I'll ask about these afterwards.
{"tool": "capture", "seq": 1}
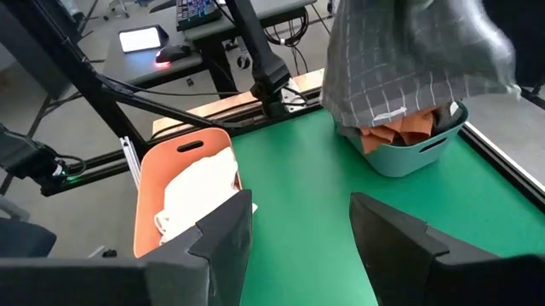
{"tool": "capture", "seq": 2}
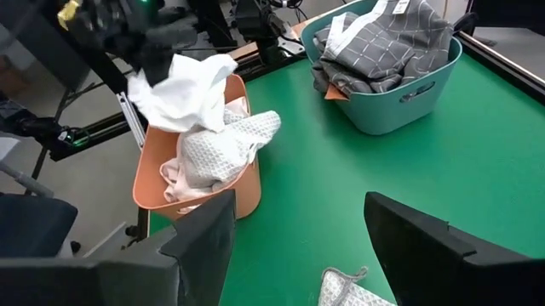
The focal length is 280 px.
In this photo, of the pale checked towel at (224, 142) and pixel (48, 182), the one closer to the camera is the pale checked towel at (224, 142).
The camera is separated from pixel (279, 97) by 25.6 inches.
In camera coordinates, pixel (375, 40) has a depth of 18.2 inches.
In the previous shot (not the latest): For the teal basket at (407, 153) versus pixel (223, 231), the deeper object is the teal basket at (407, 153).
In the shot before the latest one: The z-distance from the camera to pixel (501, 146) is 61.7 inches.
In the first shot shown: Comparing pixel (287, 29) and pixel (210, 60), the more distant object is pixel (287, 29).
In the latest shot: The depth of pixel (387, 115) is 18.0 inches.
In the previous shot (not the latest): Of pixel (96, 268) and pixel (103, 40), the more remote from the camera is pixel (103, 40).
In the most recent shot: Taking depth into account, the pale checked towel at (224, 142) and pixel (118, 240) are 57.4 inches apart.
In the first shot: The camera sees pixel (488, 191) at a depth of 20.6 inches.
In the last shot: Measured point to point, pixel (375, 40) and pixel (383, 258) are 17.9 inches apart.
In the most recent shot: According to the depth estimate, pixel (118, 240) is 60.0 inches from the camera.
